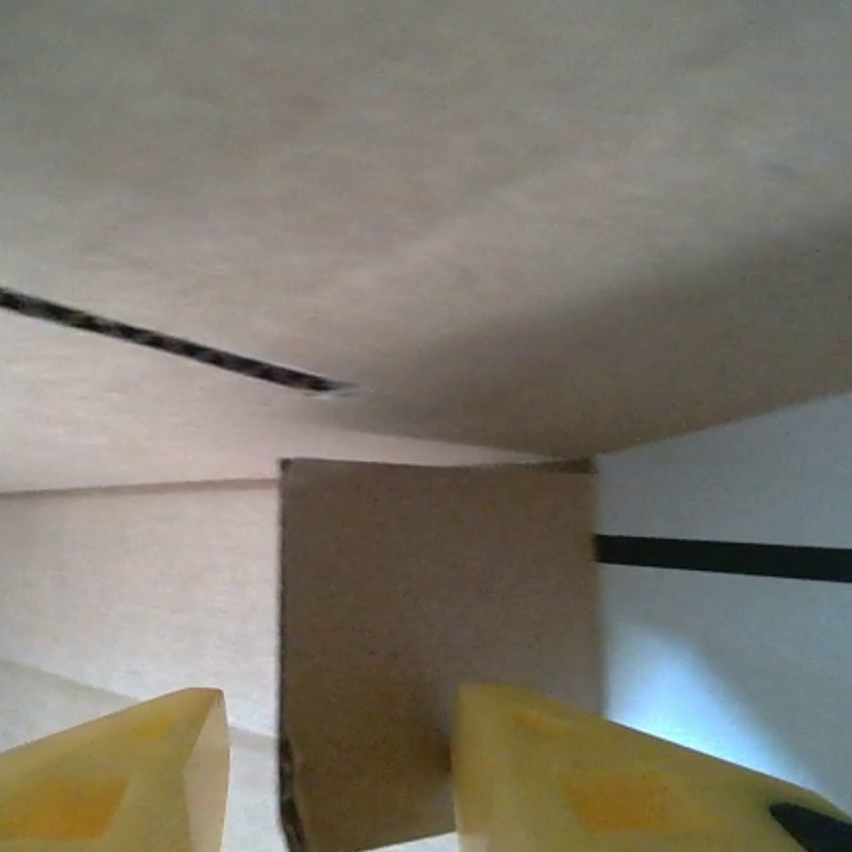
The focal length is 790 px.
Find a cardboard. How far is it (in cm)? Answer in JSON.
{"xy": [430, 579], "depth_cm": 9.7}
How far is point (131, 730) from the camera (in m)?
0.078
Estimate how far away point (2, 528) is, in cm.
24.9
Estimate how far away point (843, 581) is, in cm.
8.9
